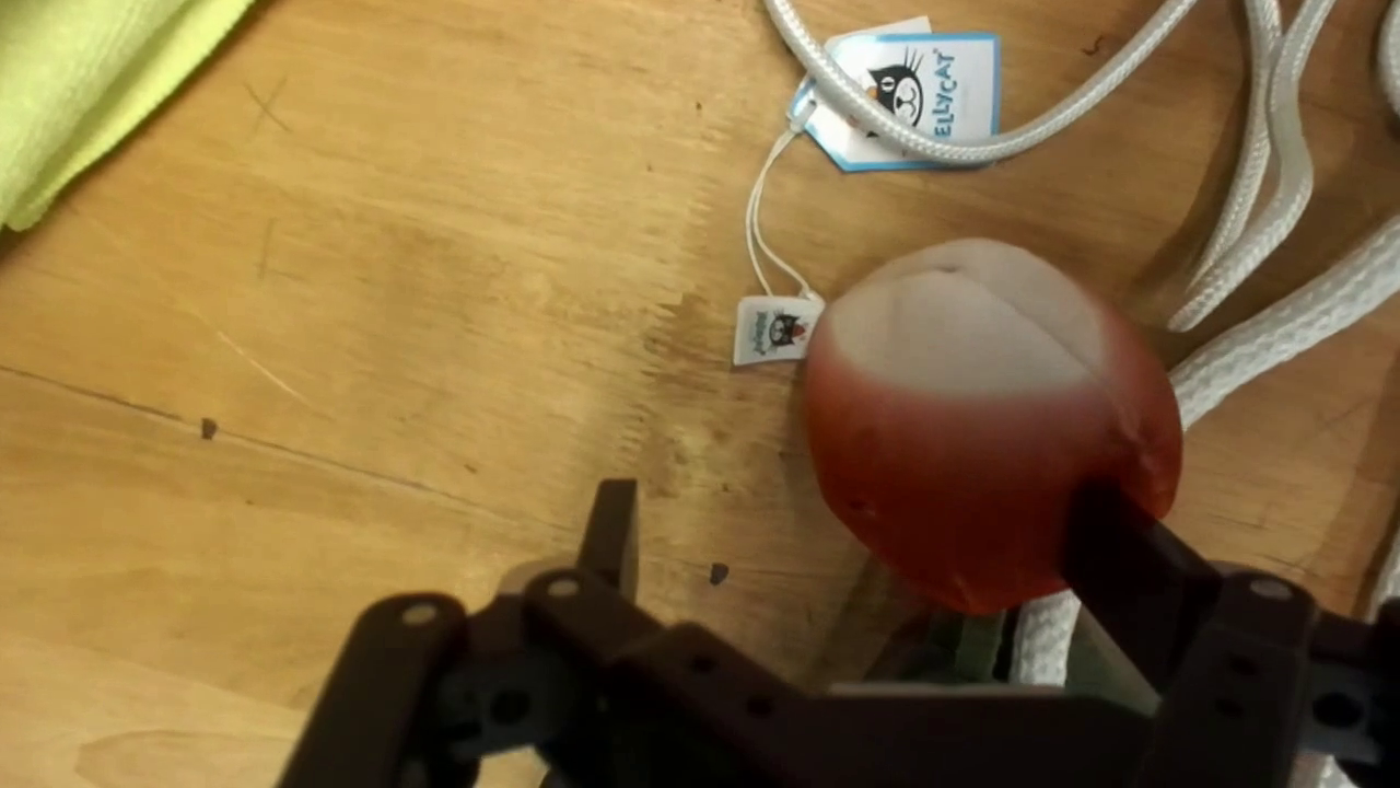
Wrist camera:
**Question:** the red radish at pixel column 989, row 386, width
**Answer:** 6.9cm

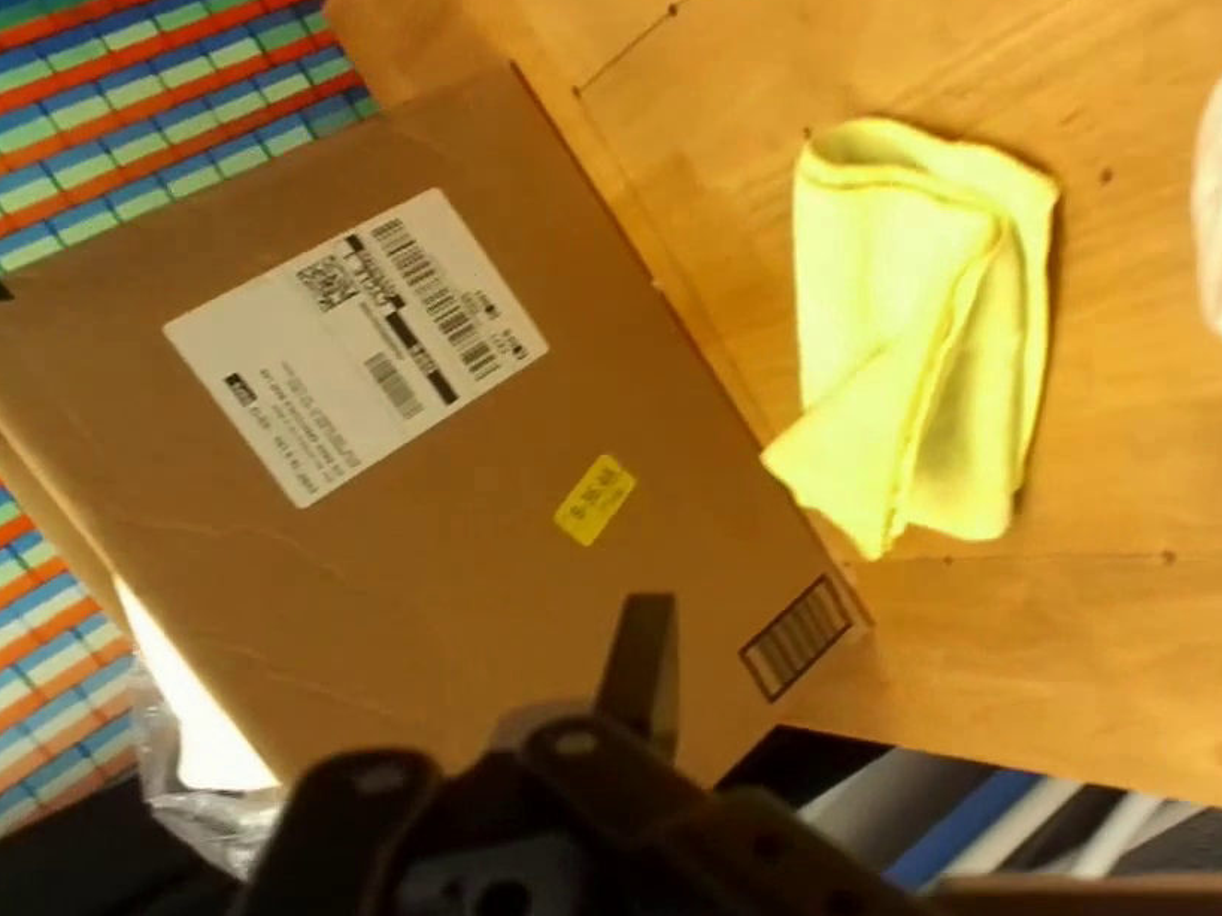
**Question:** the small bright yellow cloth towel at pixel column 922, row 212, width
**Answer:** 11.0cm

